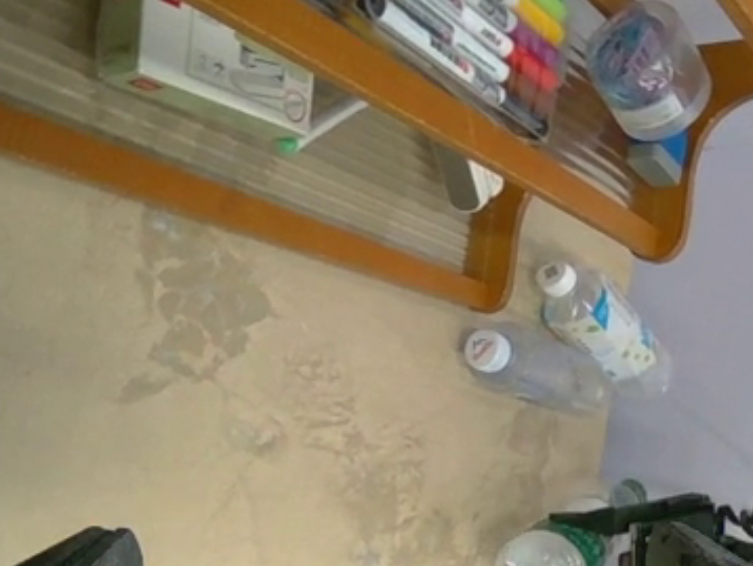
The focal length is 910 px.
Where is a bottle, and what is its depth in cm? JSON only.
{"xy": [518, 360], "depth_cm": 70.0}
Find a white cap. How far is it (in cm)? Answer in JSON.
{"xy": [556, 276], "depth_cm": 76.6}
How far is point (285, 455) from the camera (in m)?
0.579
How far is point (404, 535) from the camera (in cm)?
68.4
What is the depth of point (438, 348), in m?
0.698
